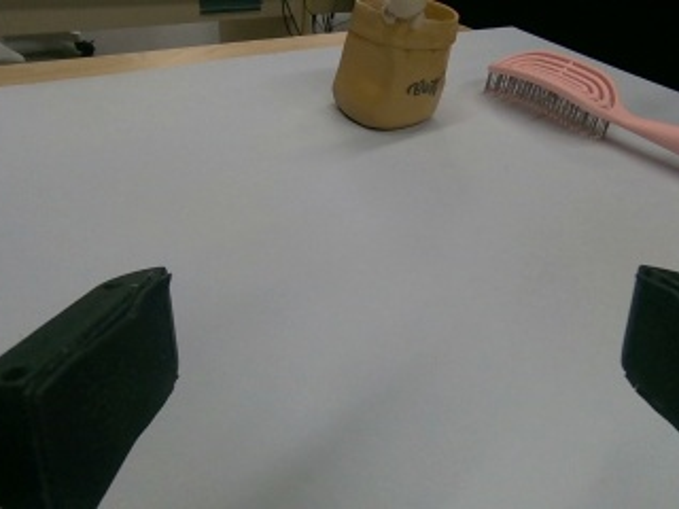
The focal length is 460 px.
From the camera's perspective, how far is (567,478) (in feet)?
0.515

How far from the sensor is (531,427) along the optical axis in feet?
0.559

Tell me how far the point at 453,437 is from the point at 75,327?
0.450 ft

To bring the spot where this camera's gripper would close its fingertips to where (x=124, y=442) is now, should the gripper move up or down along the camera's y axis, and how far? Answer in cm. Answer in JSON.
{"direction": "down", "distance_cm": 2.2}

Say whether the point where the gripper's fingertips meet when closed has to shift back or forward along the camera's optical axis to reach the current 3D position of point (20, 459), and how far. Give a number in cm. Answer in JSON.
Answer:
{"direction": "back", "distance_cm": 5.7}

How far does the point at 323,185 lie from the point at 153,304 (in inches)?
8.11

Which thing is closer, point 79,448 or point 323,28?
point 79,448

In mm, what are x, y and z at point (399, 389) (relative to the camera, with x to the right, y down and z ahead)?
(23, 52, 177)

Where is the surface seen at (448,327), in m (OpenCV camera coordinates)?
(0.049, 0.033, 0.204)

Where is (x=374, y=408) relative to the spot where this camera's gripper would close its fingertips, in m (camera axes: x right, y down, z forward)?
(0.001, 0.049, 0.056)

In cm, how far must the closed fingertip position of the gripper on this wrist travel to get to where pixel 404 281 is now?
11.2

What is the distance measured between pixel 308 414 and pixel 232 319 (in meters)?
0.054

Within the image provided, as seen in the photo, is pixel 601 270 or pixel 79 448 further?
pixel 601 270

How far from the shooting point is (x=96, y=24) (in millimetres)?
1251

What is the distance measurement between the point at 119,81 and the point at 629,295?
37.3 centimetres

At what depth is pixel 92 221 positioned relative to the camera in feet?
0.749

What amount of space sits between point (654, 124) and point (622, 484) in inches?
12.37

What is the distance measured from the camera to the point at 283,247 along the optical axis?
231 millimetres

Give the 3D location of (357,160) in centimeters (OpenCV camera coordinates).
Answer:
(1.2, -6.3, 30.6)

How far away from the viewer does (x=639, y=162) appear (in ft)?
1.184

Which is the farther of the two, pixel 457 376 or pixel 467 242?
pixel 467 242

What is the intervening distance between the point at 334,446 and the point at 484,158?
24.8cm

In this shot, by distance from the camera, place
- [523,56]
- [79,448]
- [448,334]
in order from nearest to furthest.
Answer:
[79,448] → [448,334] → [523,56]

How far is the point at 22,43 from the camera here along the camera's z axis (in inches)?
66.86

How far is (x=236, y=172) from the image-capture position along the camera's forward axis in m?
0.277

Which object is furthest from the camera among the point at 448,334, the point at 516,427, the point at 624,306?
the point at 624,306

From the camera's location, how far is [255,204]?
0.256 m
